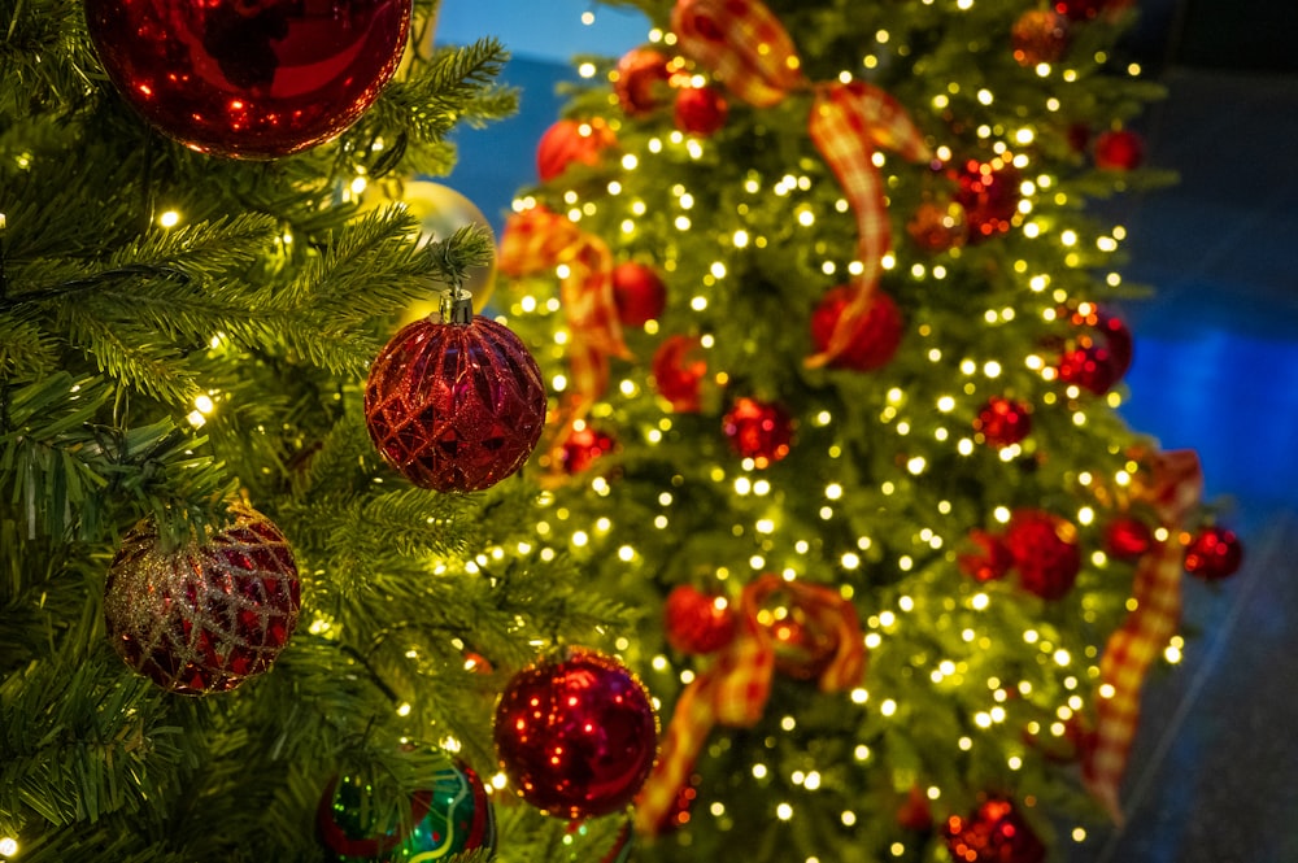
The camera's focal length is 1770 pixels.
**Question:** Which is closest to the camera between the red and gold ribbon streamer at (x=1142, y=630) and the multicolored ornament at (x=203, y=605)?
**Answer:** The multicolored ornament

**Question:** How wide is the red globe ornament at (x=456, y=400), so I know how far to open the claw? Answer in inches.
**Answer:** 3in

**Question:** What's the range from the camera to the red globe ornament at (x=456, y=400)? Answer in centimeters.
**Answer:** 79cm

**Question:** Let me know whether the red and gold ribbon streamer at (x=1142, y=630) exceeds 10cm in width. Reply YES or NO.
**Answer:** NO

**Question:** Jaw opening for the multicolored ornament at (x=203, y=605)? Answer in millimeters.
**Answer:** 78mm

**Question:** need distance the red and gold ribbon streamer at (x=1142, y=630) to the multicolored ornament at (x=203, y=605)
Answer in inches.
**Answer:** 57in

